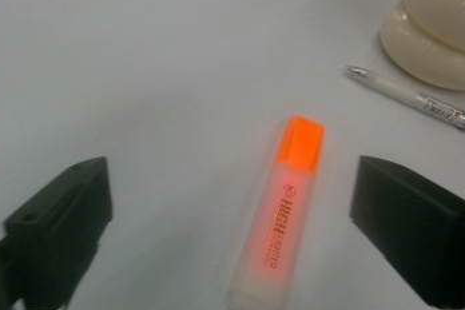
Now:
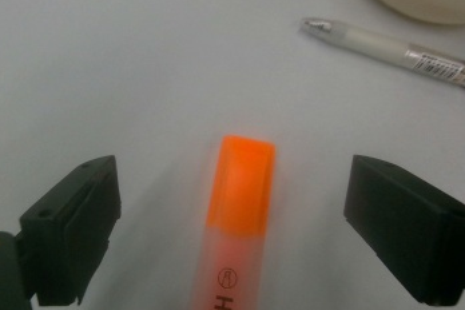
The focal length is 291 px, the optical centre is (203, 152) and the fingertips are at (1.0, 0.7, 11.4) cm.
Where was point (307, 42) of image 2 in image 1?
[348, 82]
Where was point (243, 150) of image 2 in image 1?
[305, 124]
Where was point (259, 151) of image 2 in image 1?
[315, 127]
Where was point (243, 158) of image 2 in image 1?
[304, 128]
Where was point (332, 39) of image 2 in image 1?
[366, 82]
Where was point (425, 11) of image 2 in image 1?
[430, 75]
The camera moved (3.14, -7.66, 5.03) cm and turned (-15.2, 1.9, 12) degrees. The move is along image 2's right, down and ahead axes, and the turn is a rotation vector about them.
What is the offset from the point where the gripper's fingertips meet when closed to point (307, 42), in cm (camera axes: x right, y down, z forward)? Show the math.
In image 1: (348, 82)
Lens distortion: small
With the camera's turn undone = (348, 82) rotated by (15.2, -1.9, -12) degrees = (325, -37)
Parallax in y = -37 − 42 = -79 px
Pixels from centre = -37 − 152 = -189 px
Depth = (focal length × move down − pixels from centre × move ahead) ÷ parallax = (291 × (-7.66) − (-189) × 5.03) ÷ (-79) = (-2229.06 − (-950.67)) ÷ (-79) = -1278.39 ÷ (-79) = 16.2 cm
Right of the camera = (x − centre x) × depth ÷ focal length = (307 − 203) × 16.2 ÷ 291 = 5.8 cm
Down from the camera = (y − centre y) × depth ÷ focal length = (42 − 152) × 16.2 ÷ 291 = -6.1 cm
Offset = (right, down, depth) − fingertips = (5.8, -6.1, 16.2) − (1.0, 0.7, 11.4) = (4.8, -6.8, 4.8) cm
Would the fingertips close on that exact spot? no
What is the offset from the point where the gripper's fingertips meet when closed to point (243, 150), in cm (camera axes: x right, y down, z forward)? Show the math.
In image 1: (305, 124)
Lens distortion: small
With the camera's turn undone = (305, 124) rotated by (15.2, -1.9, -12) degrees = (284, 22)
Parallax in y = 22 − 150 = -128 px
Pixels from centre = 22 − 152 = -130 px
Depth = (focal length × move down − pixels from centre × move ahead) ÷ parallax = (291 × (-7.66) − (-130) × 5.03) ÷ (-128) = (-2229.06 − (-653.9)) ÷ (-128) = -1575.16 ÷ (-128) = 12.3 cm
Right of the camera = (x − centre x) × depth ÷ focal length = (243 − 203) × 12.3 ÷ 291 = 1.7 cm
Down from the camera = (y − centre y) × depth ÷ focal length = (150 − 152) × 12.3 ÷ 291 = -0.1 cm
Offset = (right, down, depth) − fingertips = (1.7, -0.1, 12.3) − (1.0, 0.7, 11.4) = (0.7, -0.8, 0.9) cm
Would the fingertips close on that exact spot? maybe
